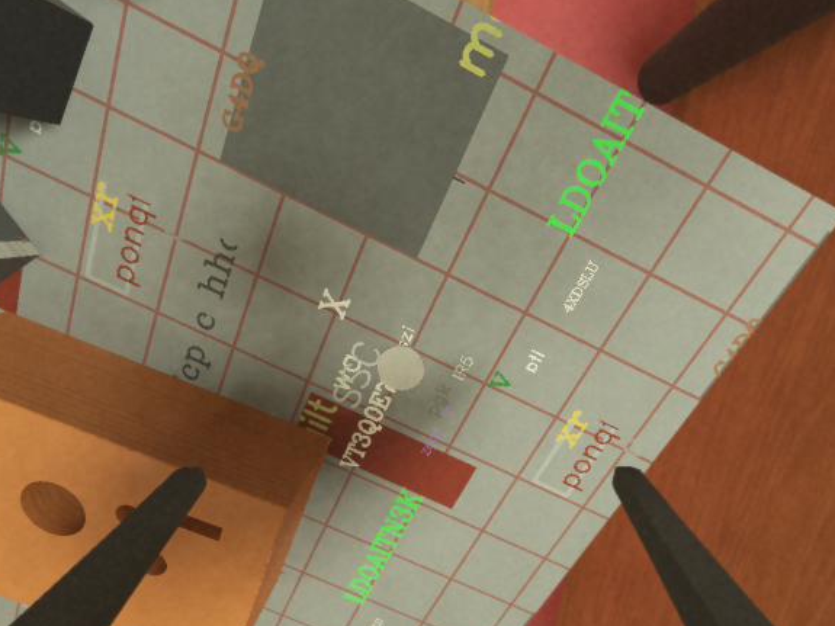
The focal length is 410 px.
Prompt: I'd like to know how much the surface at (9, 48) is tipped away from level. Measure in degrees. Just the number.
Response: 90

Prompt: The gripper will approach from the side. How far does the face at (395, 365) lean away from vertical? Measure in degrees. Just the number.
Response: 90

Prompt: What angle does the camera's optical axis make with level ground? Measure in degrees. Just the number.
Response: 74

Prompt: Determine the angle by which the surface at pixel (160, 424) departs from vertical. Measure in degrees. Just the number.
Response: 0

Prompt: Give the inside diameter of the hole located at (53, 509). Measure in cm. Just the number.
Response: 2.6

